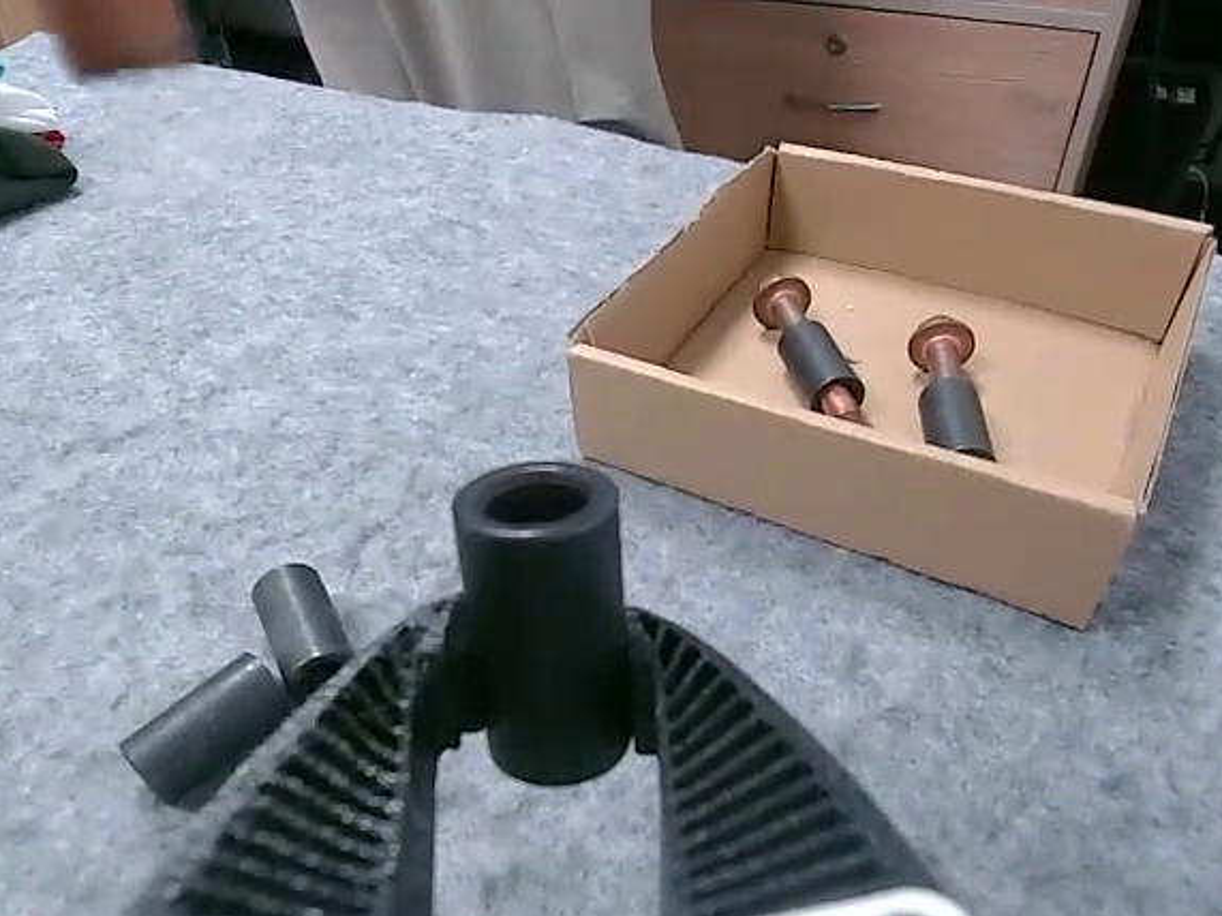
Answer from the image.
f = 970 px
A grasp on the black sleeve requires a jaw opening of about 2.1 centimeters.
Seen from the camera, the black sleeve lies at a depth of 11.6 centimeters.
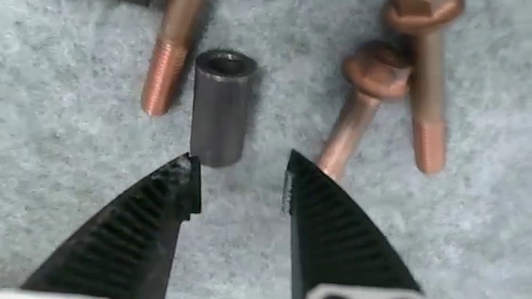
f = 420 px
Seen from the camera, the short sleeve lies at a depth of 13.0 centimeters.
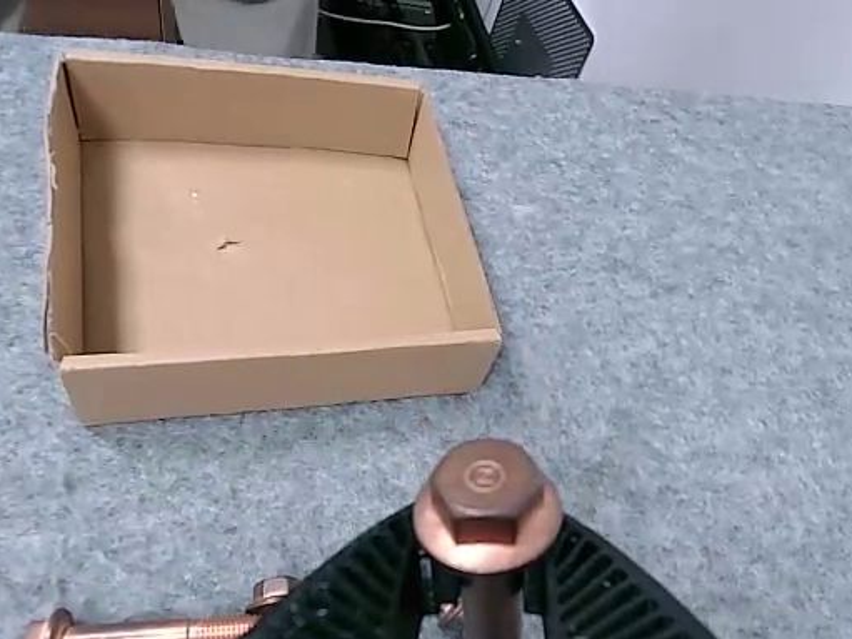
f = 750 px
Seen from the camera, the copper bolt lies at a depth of 11.3 centimeters.
